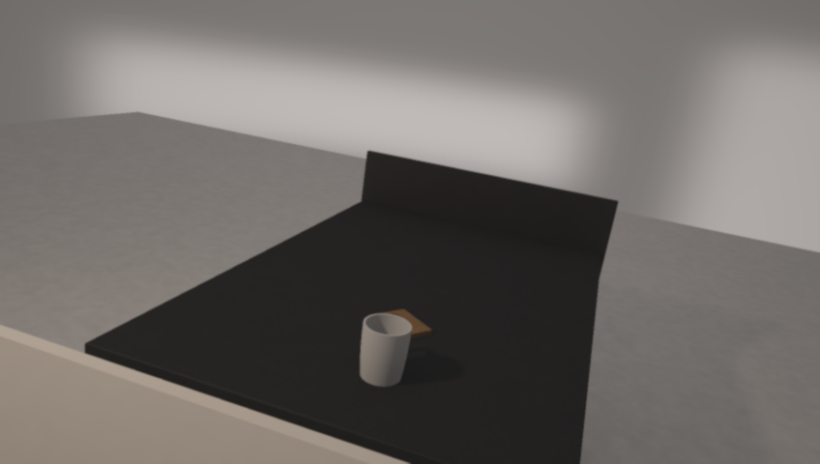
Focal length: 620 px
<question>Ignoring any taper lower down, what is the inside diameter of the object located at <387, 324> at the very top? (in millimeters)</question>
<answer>About 71 mm.</answer>
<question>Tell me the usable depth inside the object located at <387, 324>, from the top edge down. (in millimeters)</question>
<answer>About 85 mm.</answer>
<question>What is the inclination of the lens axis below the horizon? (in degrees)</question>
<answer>About 17 deg.</answer>
